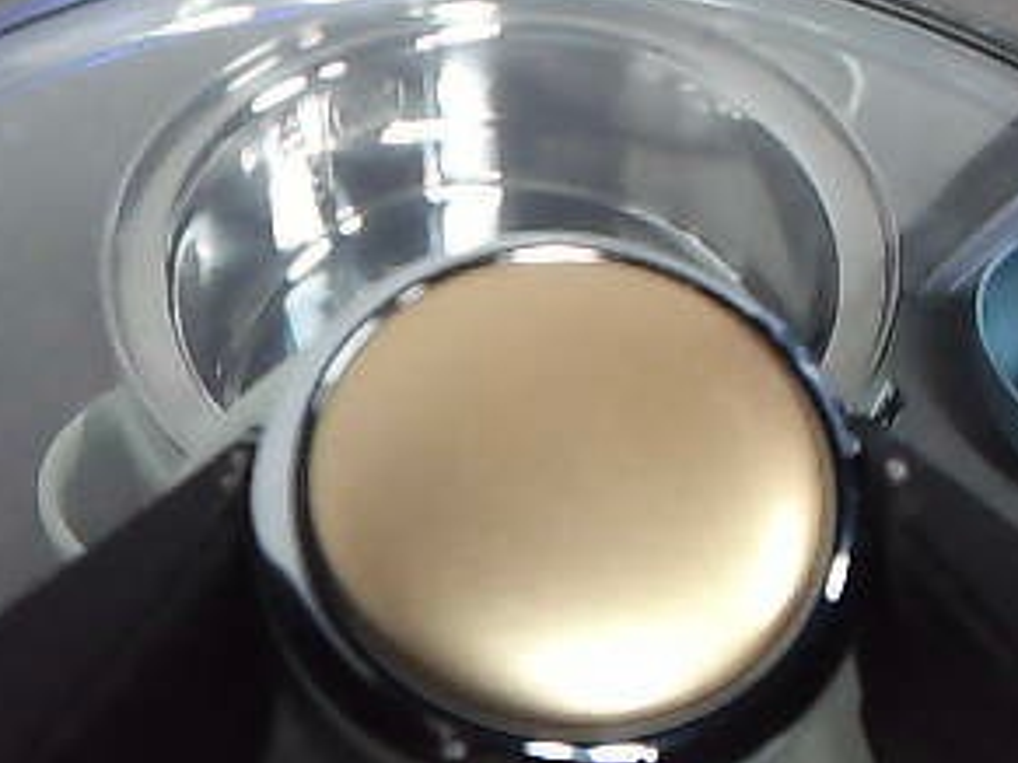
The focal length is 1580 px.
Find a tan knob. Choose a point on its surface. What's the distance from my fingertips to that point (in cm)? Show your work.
Where the fingertips would meet: pixel (560, 473), depth ≈ 13.3 cm
Tan knob: pixel (571, 481), depth ≈ 10.4 cm
Forward = object depth - fingertip depth = 10.4 - 13.3 = -2.9 cm
Right of the fingertips ≈ 0.1 cm
Down from the fingertips ≈ -0.5 cm
Total distance = √(forward² + right² + down²) = √((-2.9)² + 0.1² + (-0.5)²) = 2.9 cm
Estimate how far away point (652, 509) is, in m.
0.103
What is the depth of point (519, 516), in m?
0.102
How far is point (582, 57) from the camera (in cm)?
19.5
